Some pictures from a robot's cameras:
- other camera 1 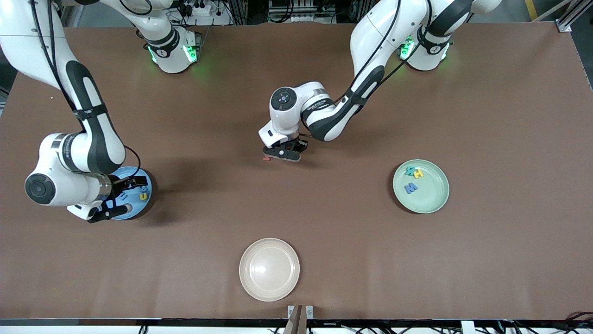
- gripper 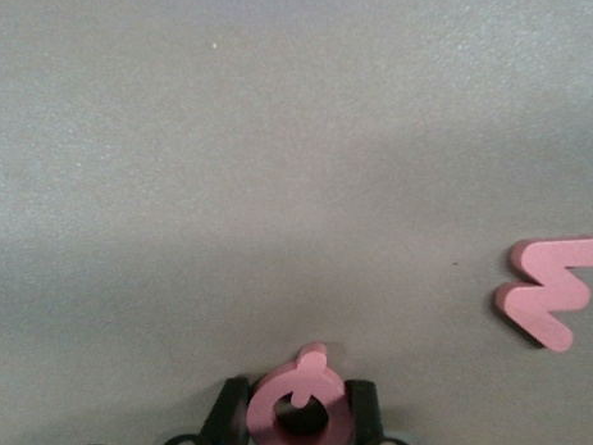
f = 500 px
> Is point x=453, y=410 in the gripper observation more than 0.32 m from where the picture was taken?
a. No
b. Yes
a
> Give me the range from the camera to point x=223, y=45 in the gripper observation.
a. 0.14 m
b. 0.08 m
a
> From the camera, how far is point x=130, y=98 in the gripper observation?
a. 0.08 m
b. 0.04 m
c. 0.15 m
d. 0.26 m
c
